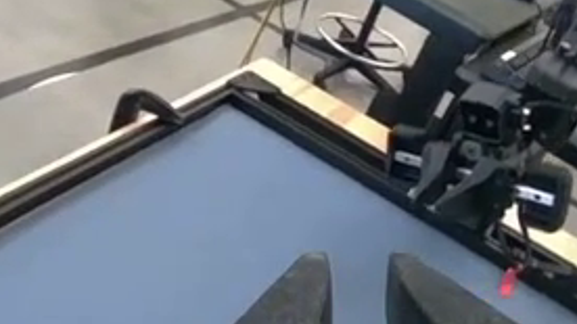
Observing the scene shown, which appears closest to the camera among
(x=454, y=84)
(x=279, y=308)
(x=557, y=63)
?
(x=279, y=308)

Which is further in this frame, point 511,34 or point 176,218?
point 511,34

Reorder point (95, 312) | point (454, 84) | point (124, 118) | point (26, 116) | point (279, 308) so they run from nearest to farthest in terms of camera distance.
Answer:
point (279, 308) → point (95, 312) → point (124, 118) → point (454, 84) → point (26, 116)

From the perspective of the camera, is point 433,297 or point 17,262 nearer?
point 433,297

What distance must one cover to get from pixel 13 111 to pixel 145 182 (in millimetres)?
1670

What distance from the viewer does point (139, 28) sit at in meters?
2.998

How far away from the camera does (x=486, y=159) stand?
2.034 feet

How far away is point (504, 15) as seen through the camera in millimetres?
1312

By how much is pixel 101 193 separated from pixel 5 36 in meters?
2.125

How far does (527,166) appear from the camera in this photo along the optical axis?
624 mm

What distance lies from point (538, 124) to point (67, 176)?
487 mm

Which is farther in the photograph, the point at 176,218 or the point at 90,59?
the point at 90,59

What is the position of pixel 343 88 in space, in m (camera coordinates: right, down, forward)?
(0.253, -0.333, 3.089)

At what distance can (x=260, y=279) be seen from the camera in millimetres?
696

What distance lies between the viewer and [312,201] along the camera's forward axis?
0.837 metres

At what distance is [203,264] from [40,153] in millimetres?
1580

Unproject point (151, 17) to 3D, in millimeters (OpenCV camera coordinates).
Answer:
(-627, -660, 3112)

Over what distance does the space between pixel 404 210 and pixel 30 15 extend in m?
2.321

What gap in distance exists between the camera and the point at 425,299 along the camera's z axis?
86 mm

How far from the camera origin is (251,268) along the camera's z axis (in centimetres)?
70.3

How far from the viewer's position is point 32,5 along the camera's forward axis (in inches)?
112.12

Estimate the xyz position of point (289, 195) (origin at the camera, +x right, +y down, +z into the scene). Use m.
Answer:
(0.001, 0.041, 0.829)

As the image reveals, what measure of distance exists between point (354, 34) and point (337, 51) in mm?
260
